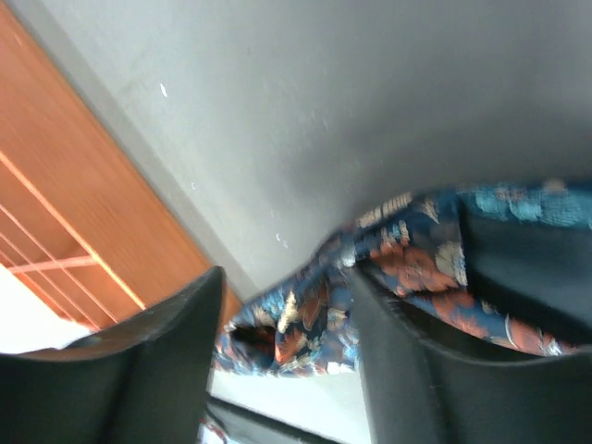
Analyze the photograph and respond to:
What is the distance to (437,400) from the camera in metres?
0.062

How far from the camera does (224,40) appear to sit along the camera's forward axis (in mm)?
122

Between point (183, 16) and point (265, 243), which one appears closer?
point (183, 16)

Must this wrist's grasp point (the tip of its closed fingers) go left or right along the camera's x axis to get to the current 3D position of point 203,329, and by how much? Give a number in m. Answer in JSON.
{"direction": "left", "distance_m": 0.025}

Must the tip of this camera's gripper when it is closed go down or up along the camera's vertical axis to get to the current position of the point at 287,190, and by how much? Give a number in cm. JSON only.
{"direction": "up", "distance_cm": 3.5}

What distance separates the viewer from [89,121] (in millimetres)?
193

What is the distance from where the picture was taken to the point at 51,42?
0.174 metres

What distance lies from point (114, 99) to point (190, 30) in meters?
0.073

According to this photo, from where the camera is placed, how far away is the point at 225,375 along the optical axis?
405 millimetres

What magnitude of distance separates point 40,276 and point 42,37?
0.937ft

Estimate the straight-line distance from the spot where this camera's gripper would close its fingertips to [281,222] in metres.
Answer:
0.030

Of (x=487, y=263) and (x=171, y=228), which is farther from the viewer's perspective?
(x=171, y=228)

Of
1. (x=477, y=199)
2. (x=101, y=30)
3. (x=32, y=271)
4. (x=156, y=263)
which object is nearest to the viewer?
(x=477, y=199)

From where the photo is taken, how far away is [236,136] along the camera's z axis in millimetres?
149

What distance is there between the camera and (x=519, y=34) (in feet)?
0.265

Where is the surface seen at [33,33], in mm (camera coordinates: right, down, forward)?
(-129, -94, 177)

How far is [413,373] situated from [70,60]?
202 mm

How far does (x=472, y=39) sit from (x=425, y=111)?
0.021 metres

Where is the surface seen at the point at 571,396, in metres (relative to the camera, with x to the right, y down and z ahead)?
(0.029, 0.018, 0.037)

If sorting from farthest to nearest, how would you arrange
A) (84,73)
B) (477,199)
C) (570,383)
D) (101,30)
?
(84,73) → (101,30) → (477,199) → (570,383)

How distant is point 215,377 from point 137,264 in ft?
0.954

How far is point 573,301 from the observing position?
0.109 meters

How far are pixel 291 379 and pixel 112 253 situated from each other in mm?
183

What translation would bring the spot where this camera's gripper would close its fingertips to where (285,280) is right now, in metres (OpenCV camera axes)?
(-0.002, 0.010, 0.048)

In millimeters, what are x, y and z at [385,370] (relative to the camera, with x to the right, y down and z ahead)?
(24, 39, 96)

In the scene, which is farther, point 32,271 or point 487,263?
point 32,271

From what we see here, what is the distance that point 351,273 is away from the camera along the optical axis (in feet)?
0.471
